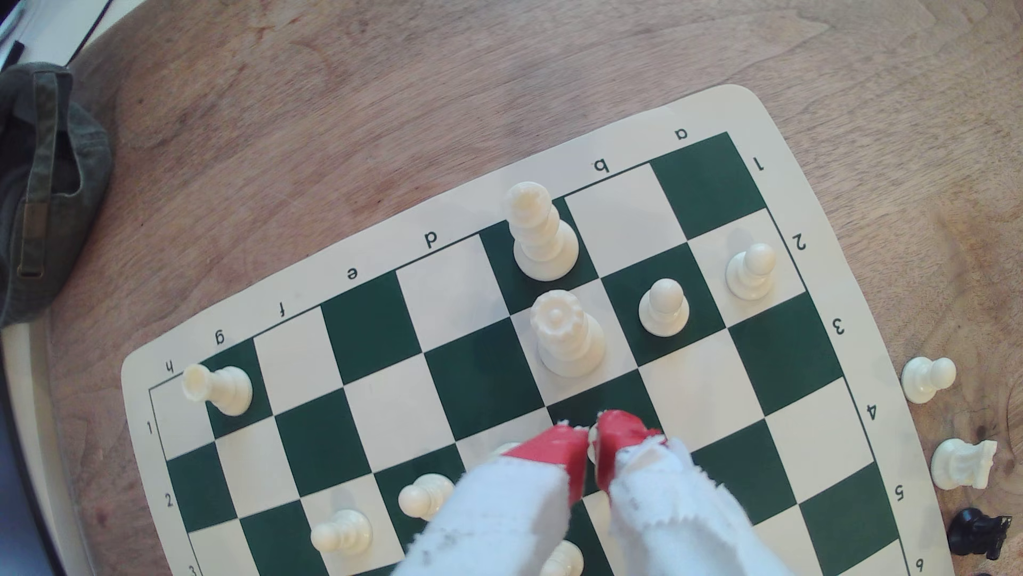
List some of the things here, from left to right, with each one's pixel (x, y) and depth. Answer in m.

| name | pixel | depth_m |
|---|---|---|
| dark green cap | [56, 160] | 0.268 |
| white chess pawn | [229, 389] | 0.252 |
| green white chessboard | [279, 428] | 0.259 |
| white chess pawn | [348, 532] | 0.231 |
| white chess pawn | [423, 498] | 0.231 |
| white chess pawn | [545, 248] | 0.237 |
| white chess pawn | [571, 343] | 0.223 |
| white chess pawn | [664, 311] | 0.222 |
| white chess pawn | [748, 277] | 0.233 |
| white chess pawn | [922, 377] | 0.216 |
| white chess pawn | [956, 462] | 0.199 |
| black chess piece | [971, 531] | 0.194 |

